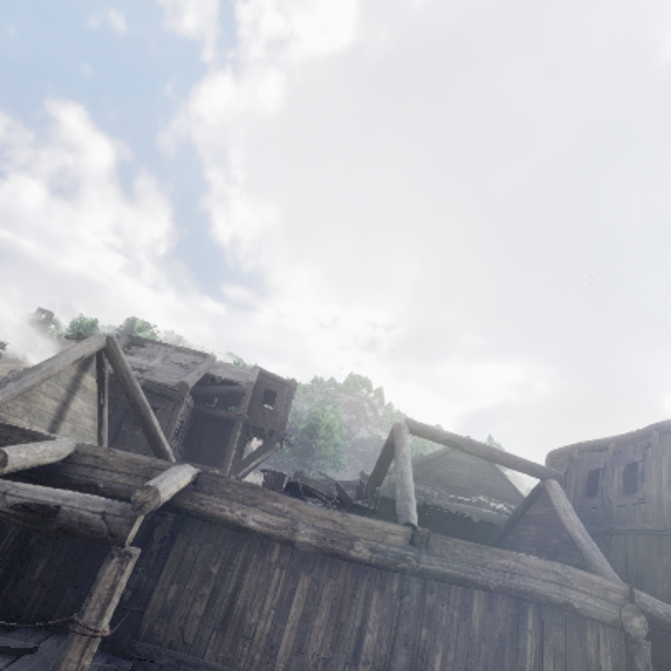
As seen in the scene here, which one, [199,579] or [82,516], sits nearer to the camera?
[82,516]

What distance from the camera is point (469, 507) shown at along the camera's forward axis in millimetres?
26938

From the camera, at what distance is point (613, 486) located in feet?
54.1

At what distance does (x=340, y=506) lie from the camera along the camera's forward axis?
14091 mm

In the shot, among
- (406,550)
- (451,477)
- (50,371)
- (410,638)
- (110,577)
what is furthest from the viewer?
(451,477)

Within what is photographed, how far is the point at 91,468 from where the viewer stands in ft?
35.1

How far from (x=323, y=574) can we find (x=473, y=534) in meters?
9.77

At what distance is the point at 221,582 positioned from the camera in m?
10.2

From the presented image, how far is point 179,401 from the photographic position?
24.7 m

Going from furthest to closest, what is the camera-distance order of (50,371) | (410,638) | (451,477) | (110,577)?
(451,477) > (50,371) > (410,638) > (110,577)

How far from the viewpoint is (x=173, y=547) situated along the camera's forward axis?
10314mm

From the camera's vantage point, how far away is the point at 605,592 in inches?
419

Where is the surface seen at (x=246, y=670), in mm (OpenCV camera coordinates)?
(-1455, 5732, 9743)

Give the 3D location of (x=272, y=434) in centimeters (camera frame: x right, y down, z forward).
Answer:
(-324, 541, 3003)

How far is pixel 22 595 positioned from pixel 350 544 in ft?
18.3

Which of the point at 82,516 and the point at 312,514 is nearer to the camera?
the point at 82,516

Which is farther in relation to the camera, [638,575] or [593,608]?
[638,575]

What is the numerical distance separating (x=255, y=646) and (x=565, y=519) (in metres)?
8.34

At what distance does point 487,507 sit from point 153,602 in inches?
814

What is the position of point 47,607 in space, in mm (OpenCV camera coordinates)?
(-4765, 4551, 9855)

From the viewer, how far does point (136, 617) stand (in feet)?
32.3

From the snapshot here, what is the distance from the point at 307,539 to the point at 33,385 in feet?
24.4

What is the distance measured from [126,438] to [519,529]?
1643cm
